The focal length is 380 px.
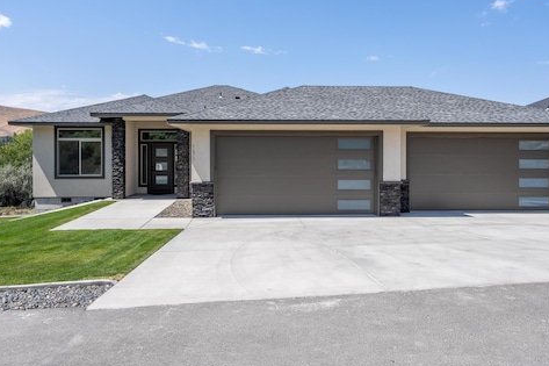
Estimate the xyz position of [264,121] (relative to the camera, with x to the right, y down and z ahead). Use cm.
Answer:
(-30, -178, 1078)

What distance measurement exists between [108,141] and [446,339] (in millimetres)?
14882

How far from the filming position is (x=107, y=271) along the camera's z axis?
6128 millimetres

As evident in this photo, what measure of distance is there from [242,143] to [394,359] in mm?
8981

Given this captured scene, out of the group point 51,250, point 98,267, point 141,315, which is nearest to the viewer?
point 141,315

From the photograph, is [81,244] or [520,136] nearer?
[81,244]

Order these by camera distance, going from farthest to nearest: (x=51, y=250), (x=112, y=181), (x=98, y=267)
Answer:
(x=112, y=181), (x=51, y=250), (x=98, y=267)

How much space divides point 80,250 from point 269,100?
25.0 feet

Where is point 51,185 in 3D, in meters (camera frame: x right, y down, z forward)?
(-9.11, 0.07, 15.68)

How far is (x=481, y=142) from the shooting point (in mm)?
12278

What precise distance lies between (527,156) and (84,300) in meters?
13.3

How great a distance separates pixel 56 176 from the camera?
51.3ft

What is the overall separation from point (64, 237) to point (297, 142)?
6.71 metres

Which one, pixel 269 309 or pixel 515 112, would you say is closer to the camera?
pixel 269 309

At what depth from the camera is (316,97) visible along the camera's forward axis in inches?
538

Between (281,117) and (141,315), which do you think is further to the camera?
(281,117)

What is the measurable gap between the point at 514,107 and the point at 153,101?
46.4ft

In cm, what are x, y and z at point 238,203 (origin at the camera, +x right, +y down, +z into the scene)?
(-112, 63, 1185)

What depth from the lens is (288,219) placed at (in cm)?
1117

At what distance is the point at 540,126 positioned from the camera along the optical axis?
37.6 feet

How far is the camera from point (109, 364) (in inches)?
135

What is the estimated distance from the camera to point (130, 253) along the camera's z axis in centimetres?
726

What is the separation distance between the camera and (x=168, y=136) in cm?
1621
